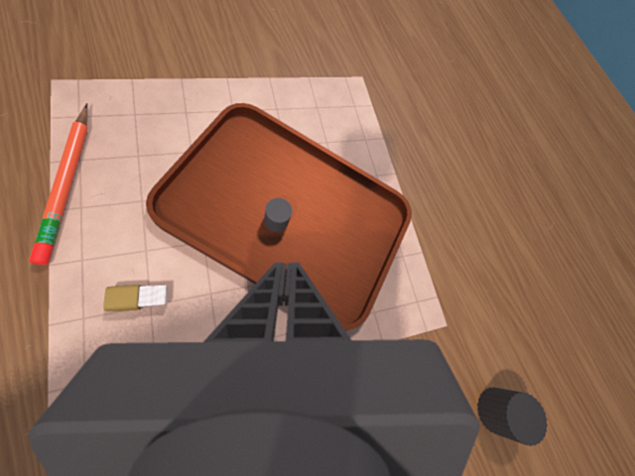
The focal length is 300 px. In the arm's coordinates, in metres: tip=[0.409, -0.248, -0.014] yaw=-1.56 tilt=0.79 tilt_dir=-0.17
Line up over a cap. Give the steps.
Cap: at (277, 214)
Where the gripper would land if lowered straight down: (275, 289)
Error right in the picture: about -0.001 m
Error up in the picture: about 0.058 m
Picture right, in the arm's axes = (cos(yaw), sin(yaw)) = (cos(-1.56), sin(-1.56)) = (0.011, -1.000)
Picture up, in the arm's axes = (-sin(yaw), cos(yaw)) = (1.000, 0.011)
Move = error right * picture right + error up * picture up = -0.001 * (0.011, -1.000) + 0.058 * (1.000, 0.011) = (0.058, 0.002) m
New position = tip + move = (0.409, -0.248) + (0.058, 0.002) = (0.467, -0.246) m
Length of the move = sqrt(0.058^2 + 0.002^2) = 0.058 m
Lined up before the move (within 0.02 m)? 0.058 >= 0.02, so no
